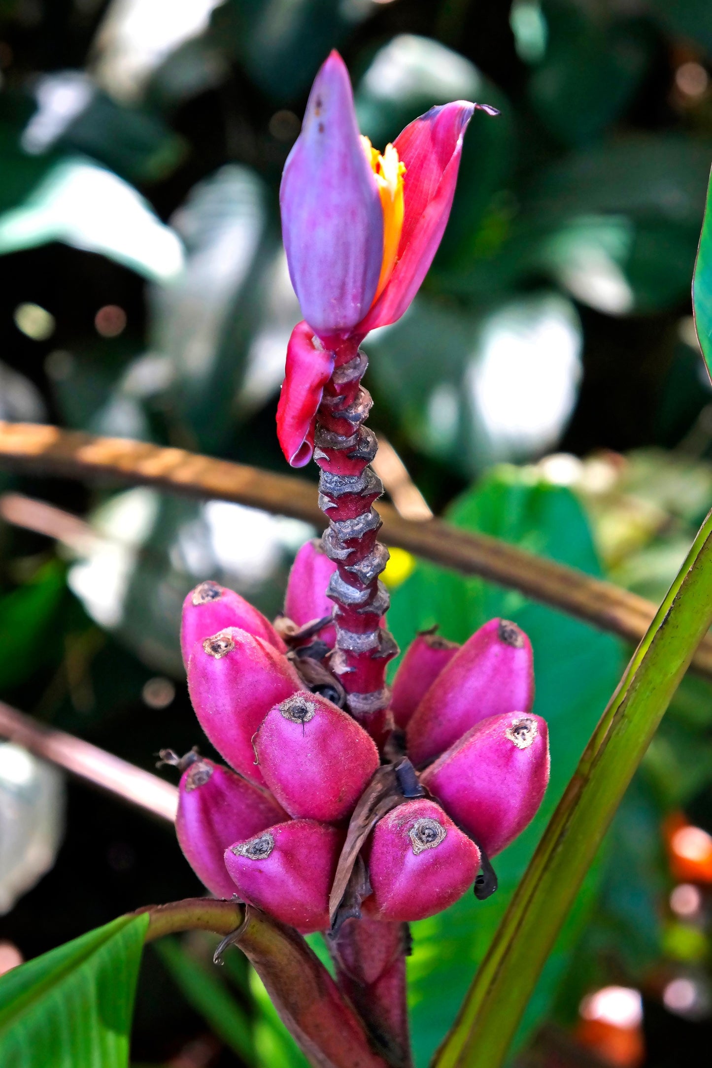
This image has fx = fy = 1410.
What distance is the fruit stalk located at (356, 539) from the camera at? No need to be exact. Somewhere near 37 centimeters.
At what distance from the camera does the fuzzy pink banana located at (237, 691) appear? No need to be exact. That's 41 centimeters.
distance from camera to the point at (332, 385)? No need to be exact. That's 35 centimeters.
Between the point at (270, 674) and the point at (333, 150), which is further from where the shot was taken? It would be the point at (270, 674).
